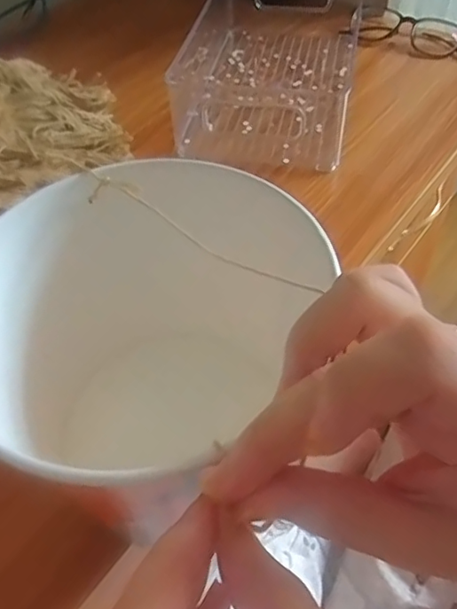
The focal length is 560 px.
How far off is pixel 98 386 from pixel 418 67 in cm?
49.4

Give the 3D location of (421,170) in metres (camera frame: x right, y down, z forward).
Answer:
(0.169, -0.117, 0.484)

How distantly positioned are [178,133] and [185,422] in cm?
28.5

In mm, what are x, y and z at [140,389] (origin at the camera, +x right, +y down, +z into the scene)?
(-52, 50, 329)

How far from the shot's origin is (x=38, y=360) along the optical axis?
301 mm

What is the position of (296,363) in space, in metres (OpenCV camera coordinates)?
(0.022, 0.019, 0.178)

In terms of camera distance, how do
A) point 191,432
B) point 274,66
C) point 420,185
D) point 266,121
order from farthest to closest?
1. point 274,66
2. point 266,121
3. point 420,185
4. point 191,432

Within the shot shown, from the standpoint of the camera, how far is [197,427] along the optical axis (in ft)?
1.099

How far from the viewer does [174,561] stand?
156 mm

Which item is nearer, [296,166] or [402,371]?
[402,371]

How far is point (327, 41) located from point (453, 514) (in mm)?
580

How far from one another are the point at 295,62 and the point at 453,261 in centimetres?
90.8

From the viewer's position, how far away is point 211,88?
57.0 centimetres

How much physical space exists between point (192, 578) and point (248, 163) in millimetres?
387

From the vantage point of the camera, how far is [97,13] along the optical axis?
0.811 m

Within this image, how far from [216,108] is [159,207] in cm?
31.5

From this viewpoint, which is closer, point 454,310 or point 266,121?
point 266,121

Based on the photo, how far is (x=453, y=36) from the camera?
0.612m

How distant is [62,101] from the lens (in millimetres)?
473

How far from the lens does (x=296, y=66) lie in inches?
23.02

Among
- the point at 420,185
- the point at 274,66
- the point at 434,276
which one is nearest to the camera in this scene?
the point at 420,185

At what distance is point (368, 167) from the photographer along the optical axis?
0.485m

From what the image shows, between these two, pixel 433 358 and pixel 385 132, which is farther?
pixel 385 132
